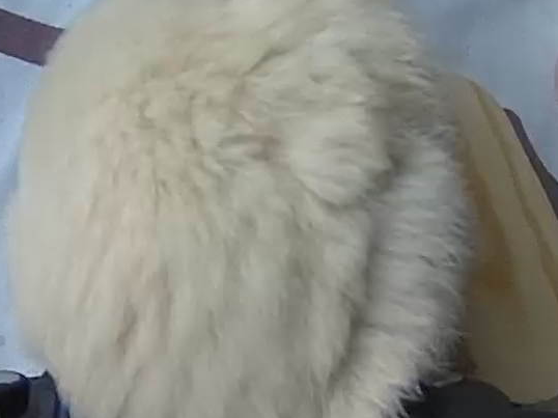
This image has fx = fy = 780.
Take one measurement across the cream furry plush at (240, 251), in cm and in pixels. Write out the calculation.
Physical span ≈ 7.1 cm
Opposite edges: (9, 256), (466, 248)
Apparent span = sqrt((466 - 9)^2 + (256 - 248)^2) = 457 px
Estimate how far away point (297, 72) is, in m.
0.117
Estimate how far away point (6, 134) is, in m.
0.189
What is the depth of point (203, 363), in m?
0.104
